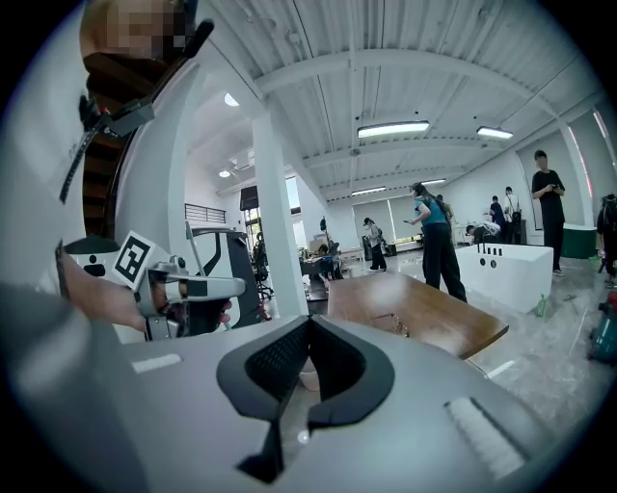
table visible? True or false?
true

